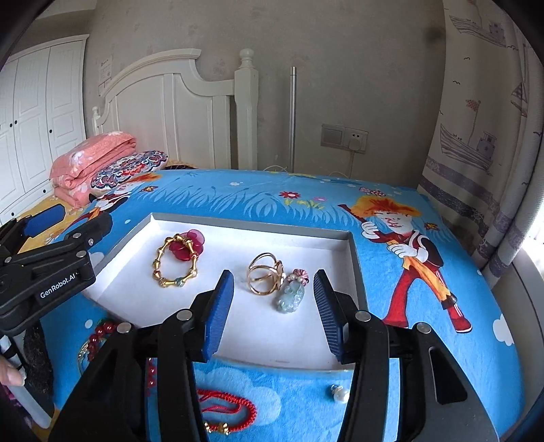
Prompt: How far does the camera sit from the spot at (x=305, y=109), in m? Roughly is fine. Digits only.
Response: 0.70

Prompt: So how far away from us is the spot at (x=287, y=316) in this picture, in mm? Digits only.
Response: 185

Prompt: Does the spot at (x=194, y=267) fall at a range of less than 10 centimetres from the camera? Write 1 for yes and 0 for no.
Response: 0

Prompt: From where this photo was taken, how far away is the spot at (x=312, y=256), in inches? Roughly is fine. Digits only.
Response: 10

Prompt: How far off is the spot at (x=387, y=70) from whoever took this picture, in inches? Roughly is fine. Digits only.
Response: 20

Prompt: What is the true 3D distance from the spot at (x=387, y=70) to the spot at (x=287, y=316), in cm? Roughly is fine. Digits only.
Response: 81

